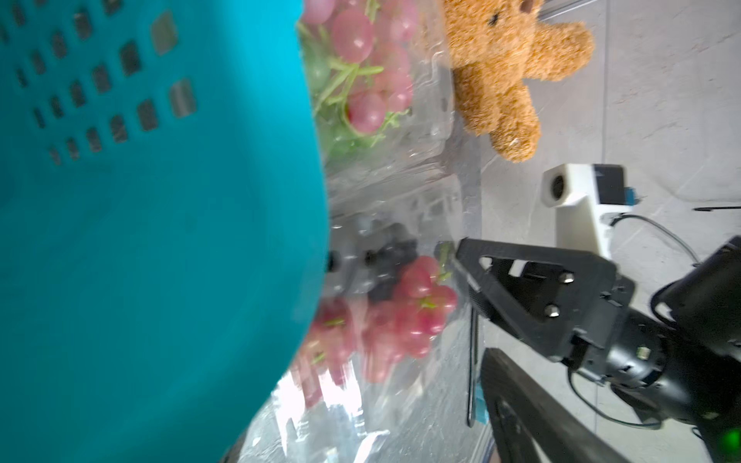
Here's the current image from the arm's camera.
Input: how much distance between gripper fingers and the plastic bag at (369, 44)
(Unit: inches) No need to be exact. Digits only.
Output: 5
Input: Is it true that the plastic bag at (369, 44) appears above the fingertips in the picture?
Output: yes
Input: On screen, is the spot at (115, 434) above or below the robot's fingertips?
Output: below
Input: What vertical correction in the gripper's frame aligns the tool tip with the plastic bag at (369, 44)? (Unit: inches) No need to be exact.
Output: up: 4
